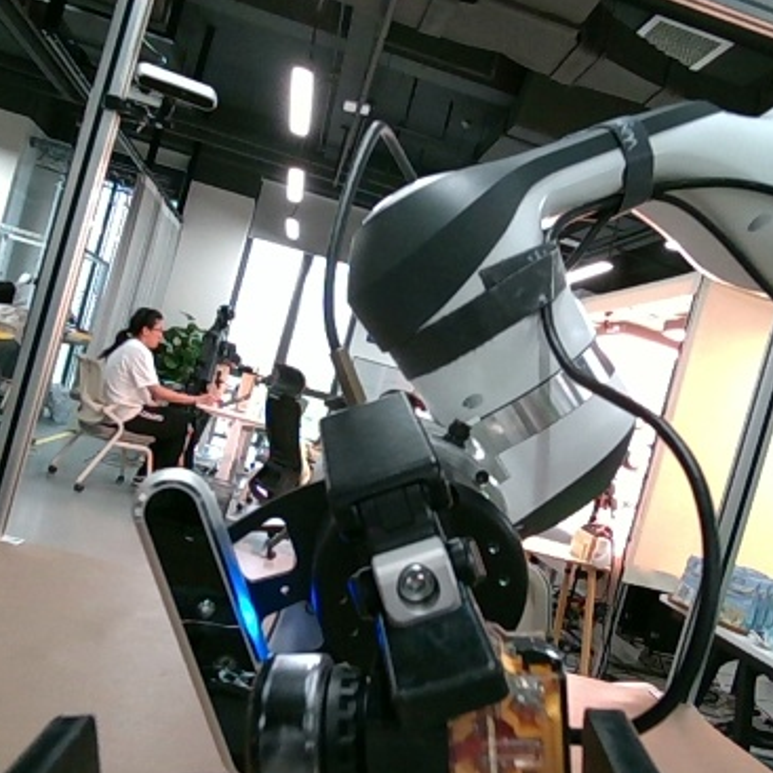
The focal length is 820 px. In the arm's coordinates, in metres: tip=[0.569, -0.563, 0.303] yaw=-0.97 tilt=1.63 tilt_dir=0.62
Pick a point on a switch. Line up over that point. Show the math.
Switch: at (498, 748)
Where the gripper would land: below the image
Error right in the image ≈ 0.043 m
Error up in the image ≈ 0.056 m
Image right, in the arm's axes = (cos(yaw), sin(yaw)) = (cos(-0.97), sin(-0.97)) = (0.565, -0.825)
Image up, in the arm's axes = (-sin(yaw), cos(yaw)) = (0.825, 0.565)
Move = error right · image right + error up · image up = 0.043 · (0.565, -0.825) + 0.056 · (0.825, 0.565) = (0.070, -0.004) m
Goal = tip + move = (0.569, -0.563) + (0.070, -0.004) = (0.639, -0.567) m
Length of the move = √(0.070² + (-0.004)²) = 0.070 m
Lined up before the move (within 0.02 m)? 0.070 ≥ 0.02, so no
